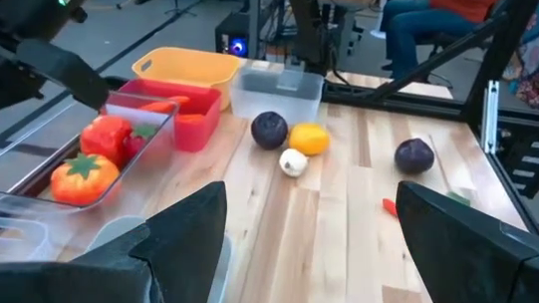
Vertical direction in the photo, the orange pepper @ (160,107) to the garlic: down.
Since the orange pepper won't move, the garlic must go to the left in the image to meet it.
